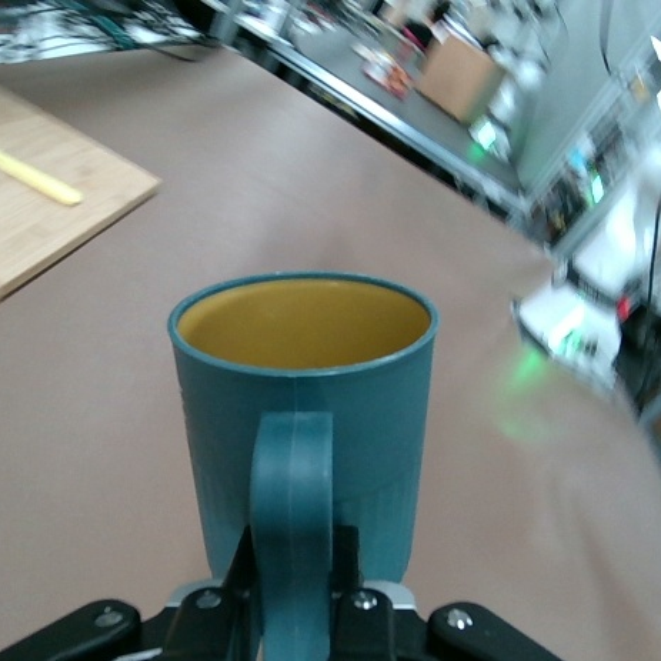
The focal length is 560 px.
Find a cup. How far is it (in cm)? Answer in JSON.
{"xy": [331, 384], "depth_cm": 13.1}
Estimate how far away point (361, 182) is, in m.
1.23
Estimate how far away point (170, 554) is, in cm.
37.5
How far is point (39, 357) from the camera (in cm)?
44.0
